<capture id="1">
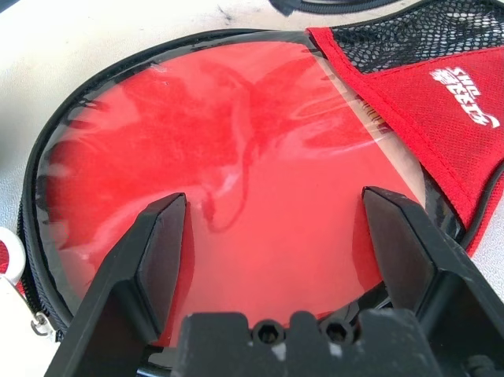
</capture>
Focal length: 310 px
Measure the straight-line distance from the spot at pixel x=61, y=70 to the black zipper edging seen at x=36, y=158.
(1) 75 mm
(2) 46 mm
(1)
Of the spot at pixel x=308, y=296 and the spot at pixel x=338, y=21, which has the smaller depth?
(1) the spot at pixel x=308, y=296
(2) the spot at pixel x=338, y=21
(1)
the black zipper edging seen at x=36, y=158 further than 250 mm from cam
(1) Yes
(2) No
(2)
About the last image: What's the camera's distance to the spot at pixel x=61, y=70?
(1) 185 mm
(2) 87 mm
(1)
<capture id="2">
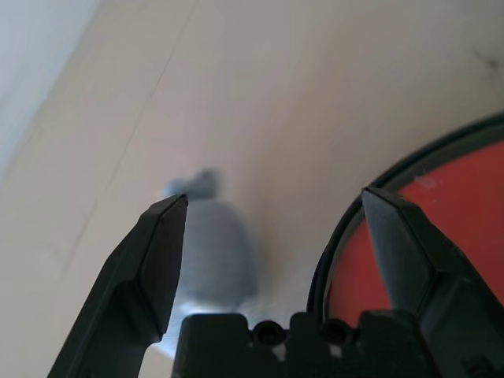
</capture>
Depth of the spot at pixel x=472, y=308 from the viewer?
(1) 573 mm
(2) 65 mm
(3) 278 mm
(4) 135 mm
(2)
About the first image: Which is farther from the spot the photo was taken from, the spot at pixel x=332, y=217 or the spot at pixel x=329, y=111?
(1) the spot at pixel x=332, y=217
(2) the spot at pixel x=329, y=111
(2)
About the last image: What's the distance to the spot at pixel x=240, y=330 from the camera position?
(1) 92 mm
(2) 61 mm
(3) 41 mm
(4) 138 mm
(2)
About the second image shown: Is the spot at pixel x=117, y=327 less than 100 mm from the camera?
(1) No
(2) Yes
(2)
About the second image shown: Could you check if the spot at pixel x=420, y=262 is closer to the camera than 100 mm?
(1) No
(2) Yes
(2)
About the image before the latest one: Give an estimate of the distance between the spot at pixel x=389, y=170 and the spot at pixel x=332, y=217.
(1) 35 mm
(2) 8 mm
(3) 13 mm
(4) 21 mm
(1)
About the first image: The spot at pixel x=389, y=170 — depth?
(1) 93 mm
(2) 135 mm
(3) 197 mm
(2)
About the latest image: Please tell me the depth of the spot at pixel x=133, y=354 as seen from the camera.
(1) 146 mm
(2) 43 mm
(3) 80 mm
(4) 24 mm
(3)
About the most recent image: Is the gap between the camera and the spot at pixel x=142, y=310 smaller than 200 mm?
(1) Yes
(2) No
(1)
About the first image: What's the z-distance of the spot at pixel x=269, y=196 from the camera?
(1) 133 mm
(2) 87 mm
(1)
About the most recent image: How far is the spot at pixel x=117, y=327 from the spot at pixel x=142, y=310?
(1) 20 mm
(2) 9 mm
(2)
